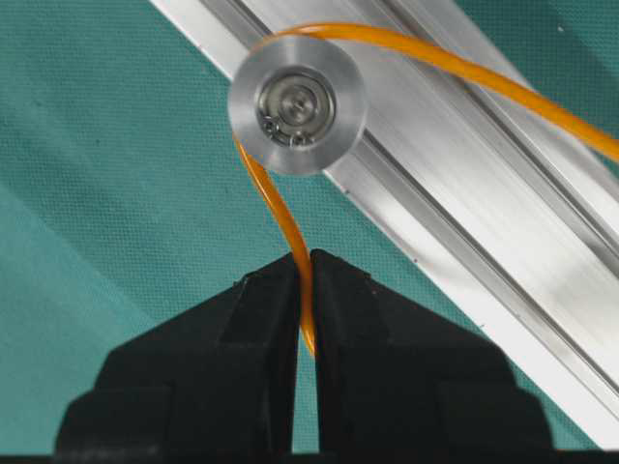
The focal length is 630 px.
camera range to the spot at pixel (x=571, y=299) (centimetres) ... 20
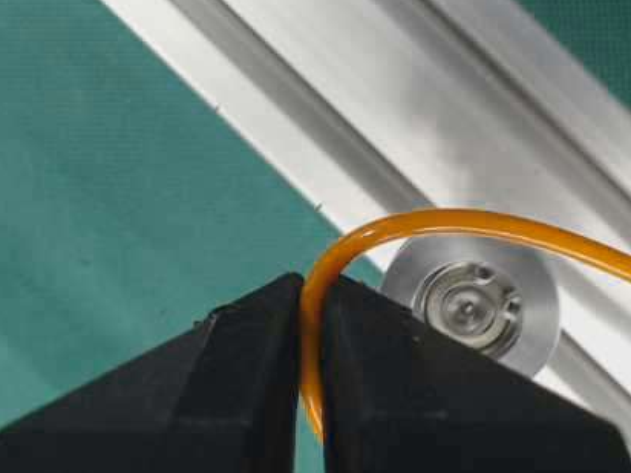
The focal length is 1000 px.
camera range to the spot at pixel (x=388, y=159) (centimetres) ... 21
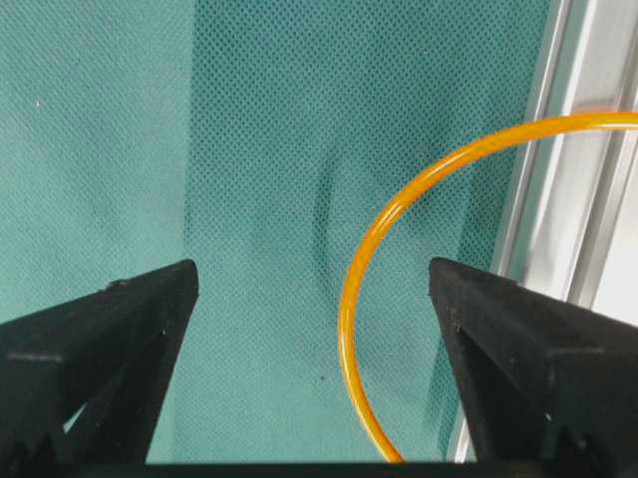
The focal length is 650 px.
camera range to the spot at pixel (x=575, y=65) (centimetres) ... 16
